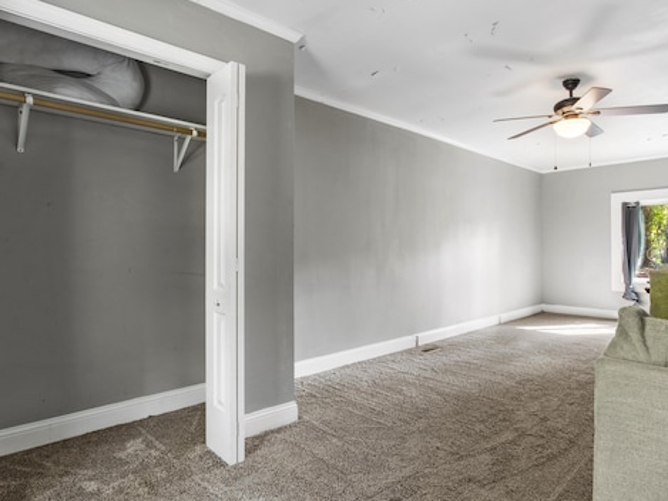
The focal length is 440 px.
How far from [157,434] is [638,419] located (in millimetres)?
2504

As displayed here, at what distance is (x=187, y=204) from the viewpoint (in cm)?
324

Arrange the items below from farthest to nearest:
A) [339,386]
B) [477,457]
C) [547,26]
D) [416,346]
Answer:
[416,346]
[339,386]
[547,26]
[477,457]

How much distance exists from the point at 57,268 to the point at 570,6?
3319 mm

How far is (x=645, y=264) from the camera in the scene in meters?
6.12

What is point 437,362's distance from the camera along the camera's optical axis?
4.19 meters

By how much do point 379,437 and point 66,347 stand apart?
192 centimetres

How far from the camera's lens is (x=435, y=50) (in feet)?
10.1

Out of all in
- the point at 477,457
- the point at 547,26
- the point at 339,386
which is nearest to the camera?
the point at 477,457

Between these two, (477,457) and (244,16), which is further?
(244,16)

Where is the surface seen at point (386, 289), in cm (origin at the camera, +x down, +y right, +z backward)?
(42, 57, -462)

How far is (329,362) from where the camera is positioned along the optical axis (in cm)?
405

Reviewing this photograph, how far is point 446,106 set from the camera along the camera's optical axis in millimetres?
4216

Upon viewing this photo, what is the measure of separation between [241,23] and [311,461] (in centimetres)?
249

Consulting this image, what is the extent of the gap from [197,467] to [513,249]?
5.63 meters

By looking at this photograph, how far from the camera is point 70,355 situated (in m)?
2.77

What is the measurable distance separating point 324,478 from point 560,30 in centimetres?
296

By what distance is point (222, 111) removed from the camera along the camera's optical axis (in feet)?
7.89

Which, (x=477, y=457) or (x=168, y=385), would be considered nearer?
(x=477, y=457)

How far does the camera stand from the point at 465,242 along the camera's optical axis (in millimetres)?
5676

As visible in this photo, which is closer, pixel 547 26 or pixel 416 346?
pixel 547 26

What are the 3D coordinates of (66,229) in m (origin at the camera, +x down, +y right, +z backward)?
(-0.12, -1.56, -2.77)

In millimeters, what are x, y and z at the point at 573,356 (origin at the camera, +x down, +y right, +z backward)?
(1076, 2431, -4239)
